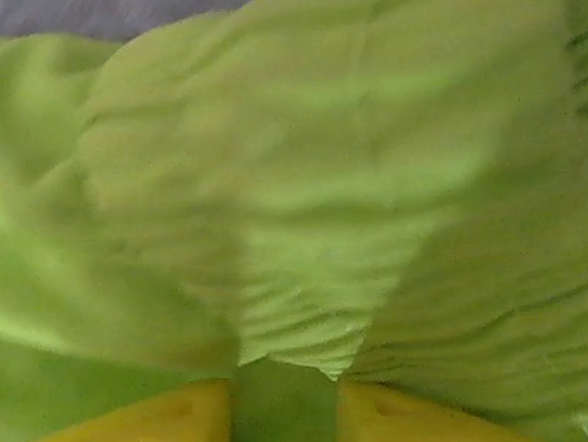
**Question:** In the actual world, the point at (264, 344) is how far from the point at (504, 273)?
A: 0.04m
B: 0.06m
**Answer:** A: 0.04m

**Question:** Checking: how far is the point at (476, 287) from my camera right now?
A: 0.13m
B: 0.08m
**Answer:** B: 0.08m

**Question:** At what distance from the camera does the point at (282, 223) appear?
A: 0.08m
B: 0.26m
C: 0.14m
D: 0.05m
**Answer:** A: 0.08m

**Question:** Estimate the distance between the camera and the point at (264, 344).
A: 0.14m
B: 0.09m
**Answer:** B: 0.09m

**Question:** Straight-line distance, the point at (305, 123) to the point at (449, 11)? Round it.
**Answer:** 0.02m

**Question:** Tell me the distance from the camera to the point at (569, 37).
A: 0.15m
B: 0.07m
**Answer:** B: 0.07m

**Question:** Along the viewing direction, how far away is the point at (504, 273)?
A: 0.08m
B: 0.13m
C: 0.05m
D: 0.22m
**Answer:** A: 0.08m

